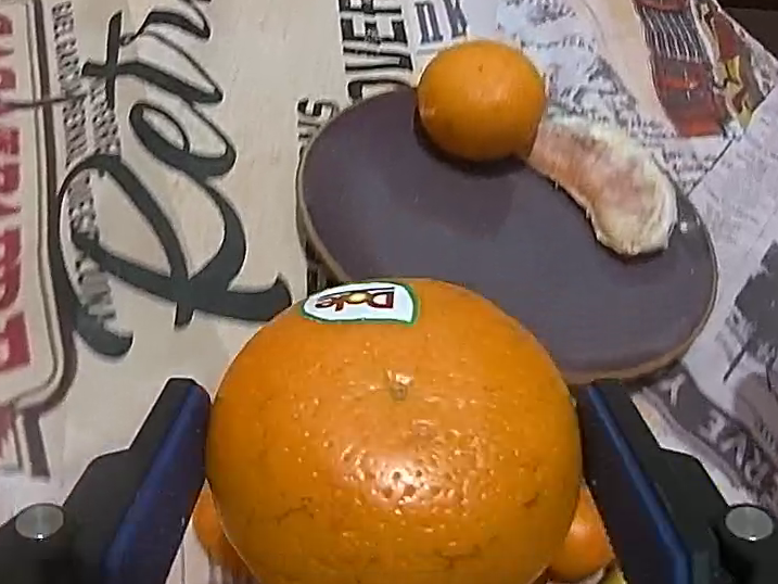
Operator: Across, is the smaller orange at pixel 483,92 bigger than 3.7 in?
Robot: no
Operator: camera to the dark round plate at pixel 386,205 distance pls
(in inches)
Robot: It's 11.5 in away.
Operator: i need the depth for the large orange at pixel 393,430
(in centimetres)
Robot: Roughly 9.1 cm.
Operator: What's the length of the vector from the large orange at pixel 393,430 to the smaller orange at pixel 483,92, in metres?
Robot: Straight line: 0.239 m.
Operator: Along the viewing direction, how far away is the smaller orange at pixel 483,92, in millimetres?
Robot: Roughly 310 mm from the viewpoint.
